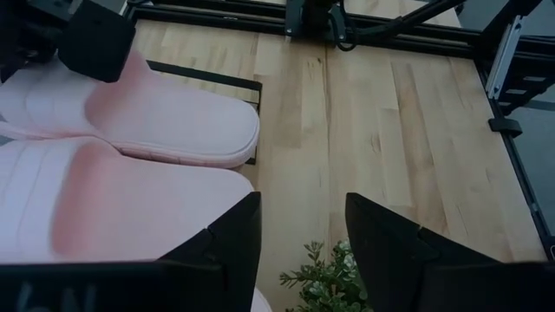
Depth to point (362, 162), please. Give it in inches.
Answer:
18.3 inches
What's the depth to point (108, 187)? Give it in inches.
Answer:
9.0 inches
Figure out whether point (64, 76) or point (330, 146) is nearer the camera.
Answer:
point (64, 76)
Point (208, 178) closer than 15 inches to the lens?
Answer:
yes
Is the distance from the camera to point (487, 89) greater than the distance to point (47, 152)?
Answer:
yes
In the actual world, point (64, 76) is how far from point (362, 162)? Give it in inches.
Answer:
15.7 inches
